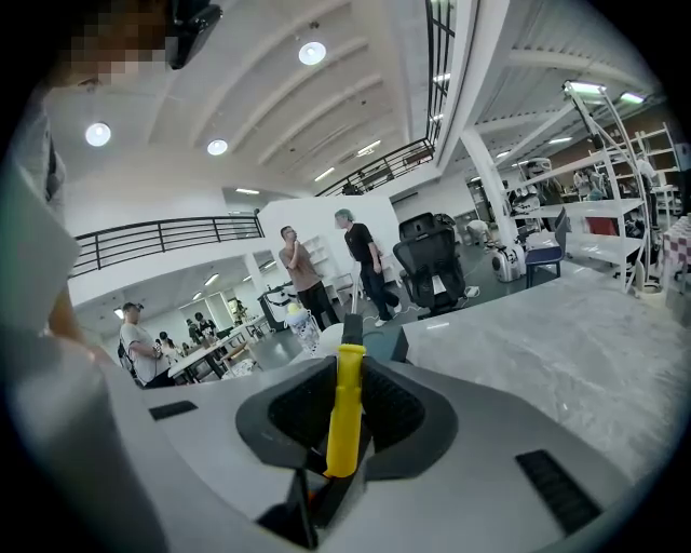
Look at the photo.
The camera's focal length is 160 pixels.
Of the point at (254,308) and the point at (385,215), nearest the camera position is the point at (385,215).
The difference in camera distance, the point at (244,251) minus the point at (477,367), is 3.95 meters.
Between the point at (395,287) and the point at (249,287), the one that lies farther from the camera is the point at (249,287).
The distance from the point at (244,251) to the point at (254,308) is 2.34 meters.
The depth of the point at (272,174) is 5.85 meters.
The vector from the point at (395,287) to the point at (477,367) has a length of 3.51 meters.
